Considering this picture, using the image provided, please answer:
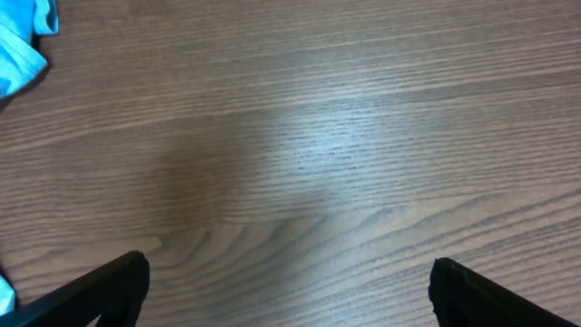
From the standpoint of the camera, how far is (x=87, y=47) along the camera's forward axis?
0.227 m

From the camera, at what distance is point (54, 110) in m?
0.227

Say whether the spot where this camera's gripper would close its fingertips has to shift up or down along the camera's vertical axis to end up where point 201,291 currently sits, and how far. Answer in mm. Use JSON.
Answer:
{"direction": "down", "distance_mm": 67}

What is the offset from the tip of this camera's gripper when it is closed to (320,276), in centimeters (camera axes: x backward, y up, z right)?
(-14.2, -5.7, 2.5)

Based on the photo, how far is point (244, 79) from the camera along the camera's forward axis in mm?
233

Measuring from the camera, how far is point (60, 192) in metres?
0.228

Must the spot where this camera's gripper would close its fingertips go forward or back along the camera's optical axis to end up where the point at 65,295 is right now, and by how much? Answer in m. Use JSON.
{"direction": "back", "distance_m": 0.031}

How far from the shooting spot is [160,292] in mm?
233

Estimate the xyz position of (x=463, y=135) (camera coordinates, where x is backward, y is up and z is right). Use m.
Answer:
(-0.240, 0.023, 0.141)

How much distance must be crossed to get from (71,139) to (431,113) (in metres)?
0.287

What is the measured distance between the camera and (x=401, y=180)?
0.239 meters

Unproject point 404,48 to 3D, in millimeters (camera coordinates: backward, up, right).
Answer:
(-237, 93, 91)

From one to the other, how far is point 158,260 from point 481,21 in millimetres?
325

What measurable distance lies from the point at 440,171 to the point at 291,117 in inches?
5.08

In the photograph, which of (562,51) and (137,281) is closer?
(137,281)

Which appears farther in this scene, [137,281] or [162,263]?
[162,263]

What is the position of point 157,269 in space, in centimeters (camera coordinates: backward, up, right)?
(-23.2, -8.3, -10.6)

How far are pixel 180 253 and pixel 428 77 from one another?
0.245 m

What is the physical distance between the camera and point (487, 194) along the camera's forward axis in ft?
0.794

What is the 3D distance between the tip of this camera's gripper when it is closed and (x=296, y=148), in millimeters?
147

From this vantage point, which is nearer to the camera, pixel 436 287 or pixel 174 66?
pixel 436 287

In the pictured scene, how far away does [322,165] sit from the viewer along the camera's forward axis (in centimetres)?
23.6

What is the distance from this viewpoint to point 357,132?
0.237 m

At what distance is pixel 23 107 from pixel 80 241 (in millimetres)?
112

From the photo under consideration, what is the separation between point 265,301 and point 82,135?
195 millimetres
